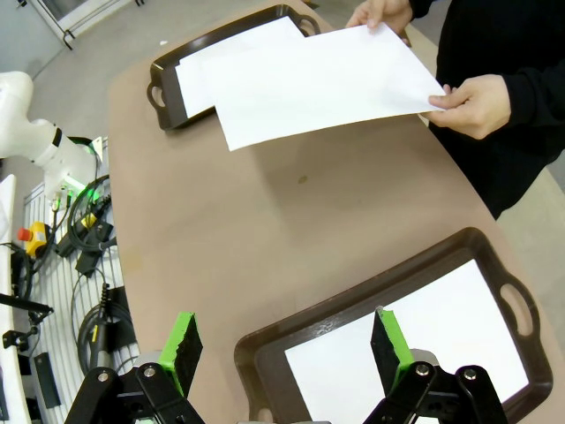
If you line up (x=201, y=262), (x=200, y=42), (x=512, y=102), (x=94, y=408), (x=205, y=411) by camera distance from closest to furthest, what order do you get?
(x=94, y=408) < (x=512, y=102) < (x=205, y=411) < (x=201, y=262) < (x=200, y=42)

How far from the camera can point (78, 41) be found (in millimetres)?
2954

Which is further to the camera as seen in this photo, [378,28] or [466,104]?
[378,28]

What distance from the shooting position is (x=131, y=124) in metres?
0.66

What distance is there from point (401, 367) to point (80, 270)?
0.81m

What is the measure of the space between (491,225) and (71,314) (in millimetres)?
932

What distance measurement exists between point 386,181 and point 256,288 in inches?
10.18

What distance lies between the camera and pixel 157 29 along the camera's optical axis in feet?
8.03

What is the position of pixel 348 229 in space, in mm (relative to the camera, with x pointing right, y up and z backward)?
(95, -11, -464)

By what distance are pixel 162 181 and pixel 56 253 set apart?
0.44m

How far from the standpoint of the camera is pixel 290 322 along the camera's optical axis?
412 mm

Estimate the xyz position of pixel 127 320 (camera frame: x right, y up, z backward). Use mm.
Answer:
(-340, -214, -613)

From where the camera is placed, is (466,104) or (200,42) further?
(200,42)

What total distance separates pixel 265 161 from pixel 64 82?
3354 mm

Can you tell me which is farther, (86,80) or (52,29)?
(52,29)

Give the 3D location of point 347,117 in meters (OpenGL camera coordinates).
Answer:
(0.075, 0.123, -0.358)

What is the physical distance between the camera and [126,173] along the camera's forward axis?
0.60 metres

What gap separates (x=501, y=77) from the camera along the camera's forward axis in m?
0.32

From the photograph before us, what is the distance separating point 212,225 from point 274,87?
24.3 cm

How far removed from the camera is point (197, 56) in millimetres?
694

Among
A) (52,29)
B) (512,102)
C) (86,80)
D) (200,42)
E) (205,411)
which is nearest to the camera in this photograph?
(512,102)

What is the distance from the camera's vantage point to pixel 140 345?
1.503ft

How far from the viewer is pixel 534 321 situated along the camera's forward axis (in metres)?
0.33
